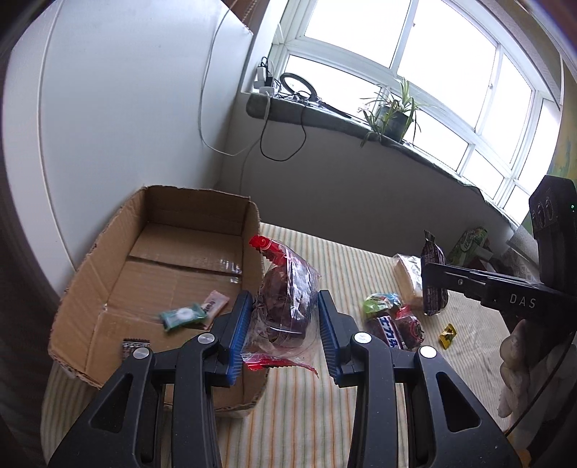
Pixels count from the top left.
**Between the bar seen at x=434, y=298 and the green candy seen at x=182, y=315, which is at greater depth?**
the green candy

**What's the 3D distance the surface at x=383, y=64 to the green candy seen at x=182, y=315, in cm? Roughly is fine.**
approximately 162 cm

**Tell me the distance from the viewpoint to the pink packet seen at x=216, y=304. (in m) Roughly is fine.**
approximately 0.22 m

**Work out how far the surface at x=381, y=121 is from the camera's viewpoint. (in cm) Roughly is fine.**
approximately 57 cm

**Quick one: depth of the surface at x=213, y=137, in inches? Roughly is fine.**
approximately 21 in

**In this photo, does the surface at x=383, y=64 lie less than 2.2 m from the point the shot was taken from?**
yes

